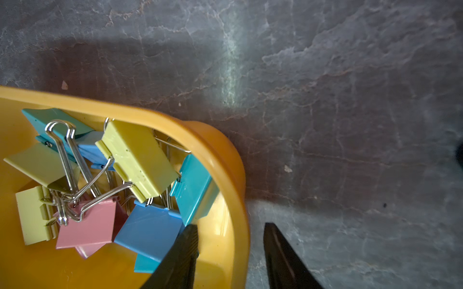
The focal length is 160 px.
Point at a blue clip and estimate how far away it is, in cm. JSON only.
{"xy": [195, 192], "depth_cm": 11.0}
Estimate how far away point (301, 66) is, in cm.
10.5
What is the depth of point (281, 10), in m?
0.102
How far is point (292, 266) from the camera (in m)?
0.066
